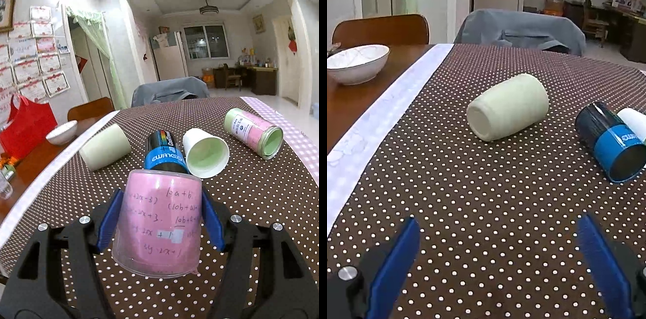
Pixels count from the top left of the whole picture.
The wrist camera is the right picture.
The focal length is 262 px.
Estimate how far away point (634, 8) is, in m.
4.019
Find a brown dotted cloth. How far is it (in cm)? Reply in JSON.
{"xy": [496, 207], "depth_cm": 28.3}
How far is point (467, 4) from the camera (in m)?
3.078
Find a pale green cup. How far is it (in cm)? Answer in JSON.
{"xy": [509, 111], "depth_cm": 35.0}
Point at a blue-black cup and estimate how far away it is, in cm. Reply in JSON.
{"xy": [615, 141], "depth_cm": 30.5}
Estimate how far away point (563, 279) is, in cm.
21.6
